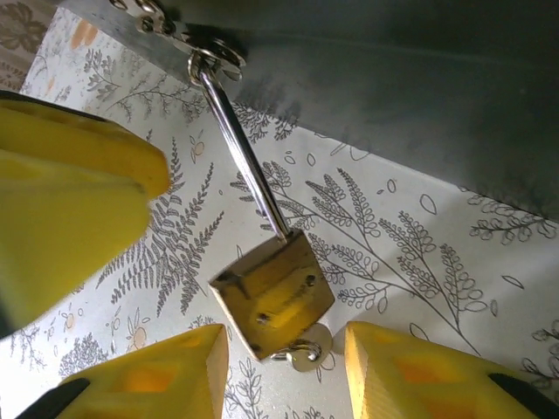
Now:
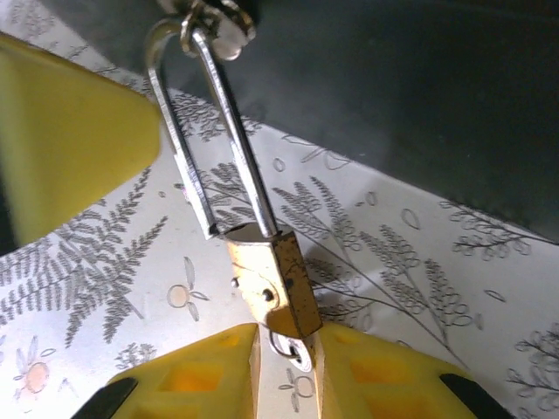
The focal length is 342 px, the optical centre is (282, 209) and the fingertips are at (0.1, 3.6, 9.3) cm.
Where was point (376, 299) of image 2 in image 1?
[391, 283]
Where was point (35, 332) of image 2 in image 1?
[138, 304]
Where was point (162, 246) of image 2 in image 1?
[220, 236]
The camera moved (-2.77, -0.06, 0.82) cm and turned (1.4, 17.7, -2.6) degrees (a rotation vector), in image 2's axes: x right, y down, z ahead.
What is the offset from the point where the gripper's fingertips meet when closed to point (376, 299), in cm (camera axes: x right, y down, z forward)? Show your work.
Same point in image 1: (391, 283)
Lens distortion: small
Corrected for the turn = (391, 283) rotated by (-1.4, -17.7, 2.6) degrees = (279, 291)
Disparity in x = 279 − 376 = -97 px
Pixels from centre = 279 − 282 = -3 px
Depth = (focal length × move right − pixels from centre × move ahead) / disparity = (342 × (-2.77) − (-3) × 0.82) / (-97) = (-947.34 − (-2.46)) / (-97) = -944.88 / (-97) = 9.7 cm
Right of the camera = (x − centre x) × depth / focal length = (376 − 282) × 9.7 / 342 = 2.7 cm
Down from the camera = (y − centre y) × depth / focal length = (299 − 209) × 9.7 / 342 = 2.6 cm
From the fingertips = (right, down, depth) − fingertips = (2.7, 2.6, 9.7) − (0.1, 3.6, 9.3) = (2.6, -1.0, 0.4) cm
Is that point where the fingertips would close? maybe
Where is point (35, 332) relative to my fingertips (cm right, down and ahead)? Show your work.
Same point in image 1: (138, 304)
Lens distortion: small
Corrected for the turn = (138, 304) rotated by (-1.4, -17.7, 2.6) degrees = (-18, 324)
Disparity in x = -18 − 35 = -53 px
Pixels from centre = -18 − 282 = -300 px
Depth = (focal length × move right − pixels from centre × move ahead) / disparity = (342 × (-2.77) − (-300) × 0.82) / (-53) = (-947.34 − (-246)) / (-53) = -701.34 / (-53) = 13.2 cm
Right of the camera ≈ -9.7 cm
Down from the camera ≈ 4.8 cm
From the fingertips = (right, down, depth) − fingertips = (-9.7, 4.8, 13.2) − (0.1, 3.6, 9.3) = (-9.8, 1.2, 3.9) cm
Is that point where the fingertips would close? no
